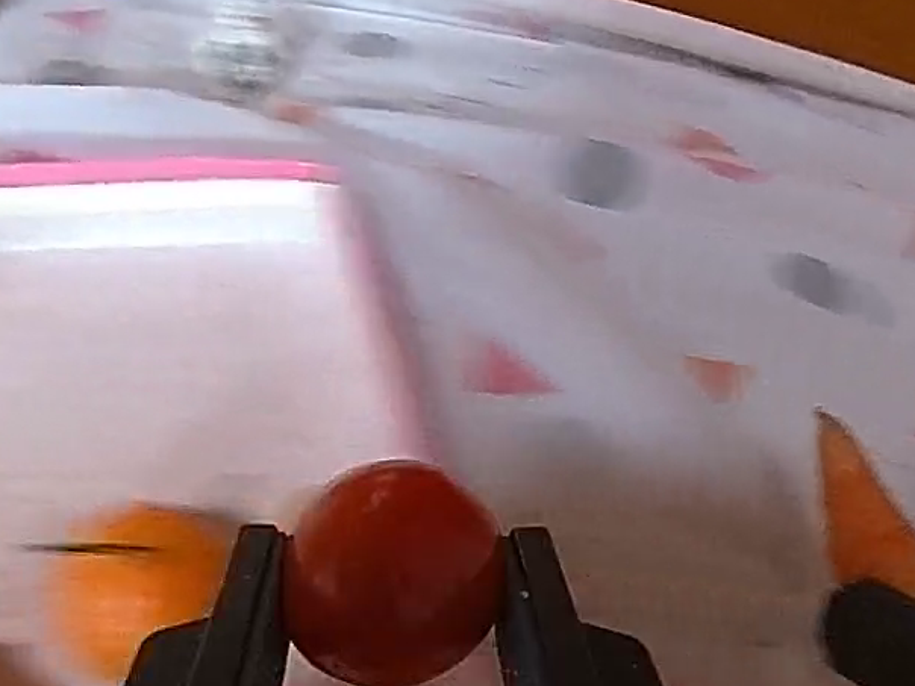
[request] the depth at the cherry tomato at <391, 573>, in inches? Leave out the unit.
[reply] 4.2
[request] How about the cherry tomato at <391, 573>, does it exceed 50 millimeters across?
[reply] No.
